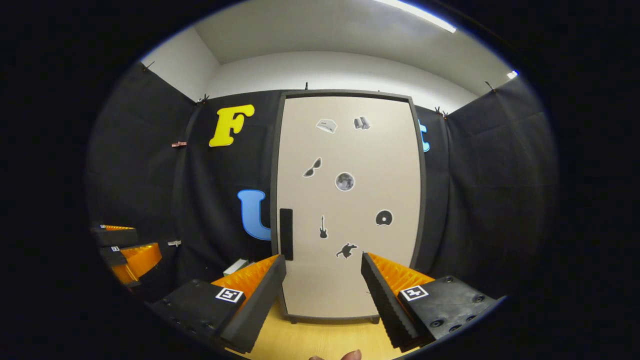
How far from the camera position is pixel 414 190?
35.9 centimetres

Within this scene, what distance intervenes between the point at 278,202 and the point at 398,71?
1.60 metres

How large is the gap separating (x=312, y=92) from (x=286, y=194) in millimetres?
340

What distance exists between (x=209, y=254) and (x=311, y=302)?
78.5cm

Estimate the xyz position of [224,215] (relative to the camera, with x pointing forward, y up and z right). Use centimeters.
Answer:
(79.6, -20.6, -55.6)

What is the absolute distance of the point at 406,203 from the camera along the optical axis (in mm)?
358

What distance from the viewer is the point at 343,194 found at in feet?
1.22

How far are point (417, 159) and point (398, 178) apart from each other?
84mm

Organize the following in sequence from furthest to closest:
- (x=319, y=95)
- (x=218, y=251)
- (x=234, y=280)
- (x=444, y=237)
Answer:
(x=444, y=237) → (x=218, y=251) → (x=319, y=95) → (x=234, y=280)

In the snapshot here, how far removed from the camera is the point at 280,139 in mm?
395

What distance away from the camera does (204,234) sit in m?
0.75

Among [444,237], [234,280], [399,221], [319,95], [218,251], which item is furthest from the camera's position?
[444,237]

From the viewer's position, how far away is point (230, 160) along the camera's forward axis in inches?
32.46

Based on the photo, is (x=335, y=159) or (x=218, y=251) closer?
(x=335, y=159)

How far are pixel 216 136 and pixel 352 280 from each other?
1.08 meters

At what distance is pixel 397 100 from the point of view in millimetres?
382

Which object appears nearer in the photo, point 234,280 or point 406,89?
point 234,280

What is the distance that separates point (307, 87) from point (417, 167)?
3.340ft

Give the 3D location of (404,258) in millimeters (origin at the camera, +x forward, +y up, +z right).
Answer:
(346, -228, 225)

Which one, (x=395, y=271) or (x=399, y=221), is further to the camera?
(x=399, y=221)

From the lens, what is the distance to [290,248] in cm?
36.2

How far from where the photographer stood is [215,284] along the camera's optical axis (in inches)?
2.68

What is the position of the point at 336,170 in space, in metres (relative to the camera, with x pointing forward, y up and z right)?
(0.377, 0.037, 0.036)
